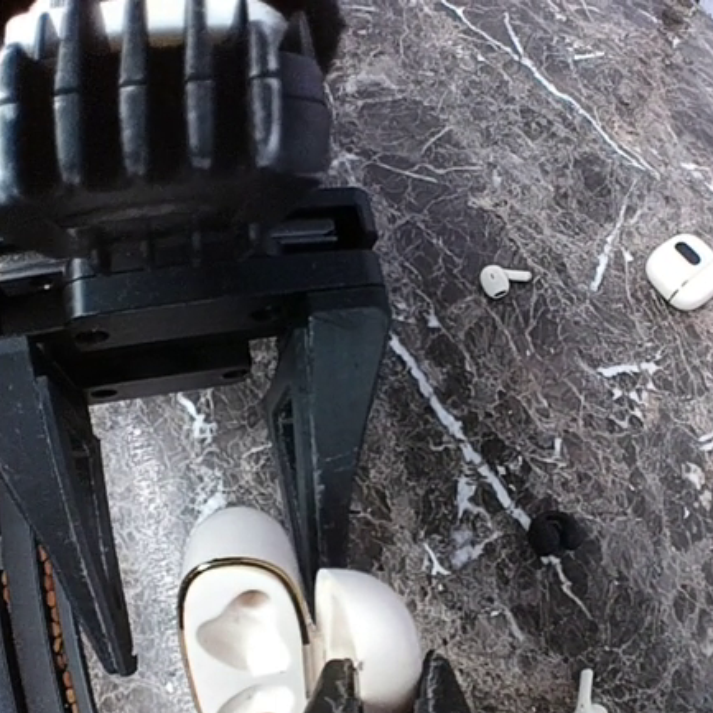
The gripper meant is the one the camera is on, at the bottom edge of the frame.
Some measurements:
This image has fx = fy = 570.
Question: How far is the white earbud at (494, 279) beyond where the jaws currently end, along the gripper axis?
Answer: The white earbud at (494, 279) is 24.1 centimetres ahead.

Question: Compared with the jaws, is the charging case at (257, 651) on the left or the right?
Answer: My answer: left.

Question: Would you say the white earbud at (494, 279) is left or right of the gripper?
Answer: Looks like right.

